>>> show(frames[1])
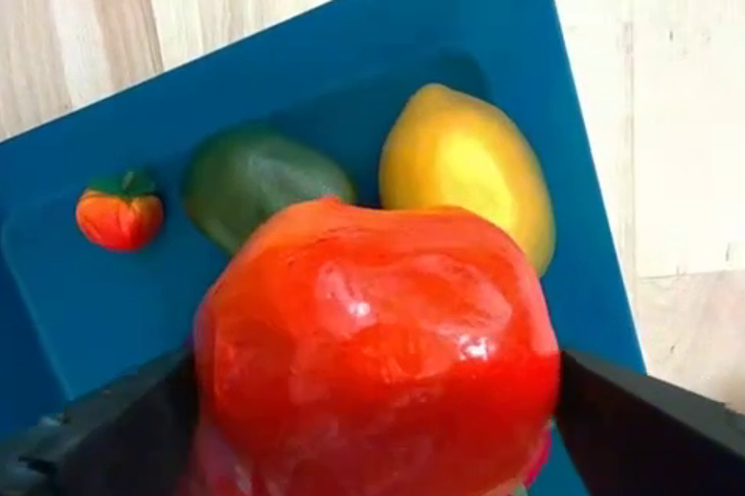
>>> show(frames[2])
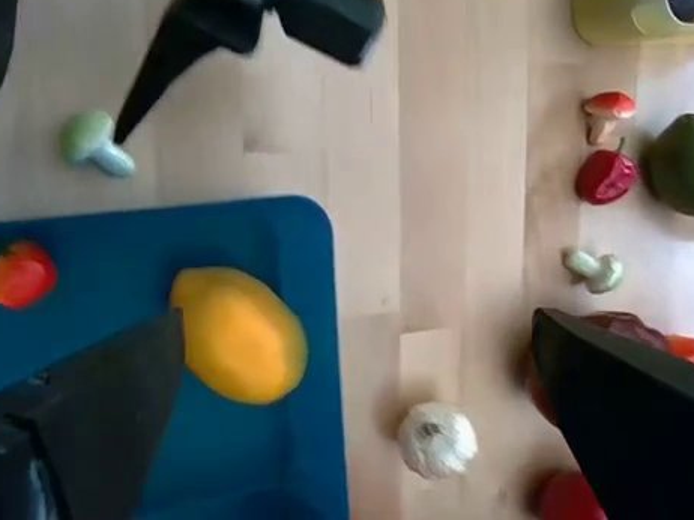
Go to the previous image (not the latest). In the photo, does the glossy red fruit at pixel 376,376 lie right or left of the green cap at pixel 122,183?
right
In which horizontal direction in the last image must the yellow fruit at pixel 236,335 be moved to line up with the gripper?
right
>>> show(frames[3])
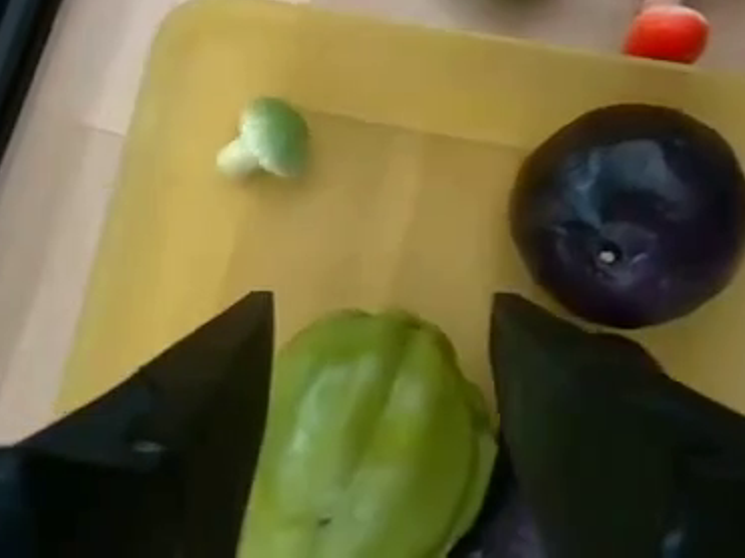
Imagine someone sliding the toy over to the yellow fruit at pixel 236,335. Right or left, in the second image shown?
right
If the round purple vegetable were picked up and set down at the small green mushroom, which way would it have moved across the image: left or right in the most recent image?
left
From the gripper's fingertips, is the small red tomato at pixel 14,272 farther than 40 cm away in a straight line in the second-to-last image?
no
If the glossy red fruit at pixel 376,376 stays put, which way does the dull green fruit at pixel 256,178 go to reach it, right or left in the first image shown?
right
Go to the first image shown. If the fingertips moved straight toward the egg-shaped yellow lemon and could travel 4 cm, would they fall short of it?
yes
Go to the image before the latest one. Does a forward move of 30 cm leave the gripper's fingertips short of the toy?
no
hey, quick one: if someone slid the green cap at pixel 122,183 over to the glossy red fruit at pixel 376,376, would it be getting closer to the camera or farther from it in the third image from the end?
closer
